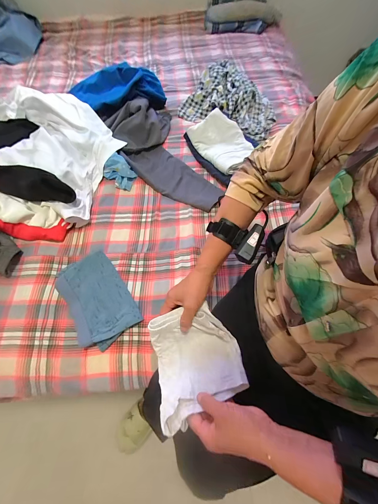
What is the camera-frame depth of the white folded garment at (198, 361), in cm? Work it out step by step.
Edges: (156, 317), (184, 431)
Physical span parallel to the image plane: about 21.0 cm
Apparent span = sqrt((184 - 156)^2 + (431 - 317)^2) = 117 px
Focal length: about 210 px
Distance = focal length * physical span / apparent span = 210 * 21.0 / 117 = 37.7 cm
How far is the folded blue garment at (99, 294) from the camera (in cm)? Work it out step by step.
Edges: (72, 263), (116, 339)
Physical span parallel to the image plane: about 21.4 cm
Apparent span = sqrt((116 - 72)^2 + (339 - 263)^2) = 88 px
Distance = focal length * physical span / apparent span = 210 * 21.4 / 88 = 51.1 cm
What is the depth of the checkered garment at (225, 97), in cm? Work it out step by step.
Edges: (197, 83), (269, 132)
Physical span parallel to the image plane: about 33.6 cm
Apparent span = sqrt((269 - 197)^2 + (132 - 83)^2) = 87 px
Distance = focal length * physical span / apparent span = 210 * 33.6 / 87 = 81.1 cm
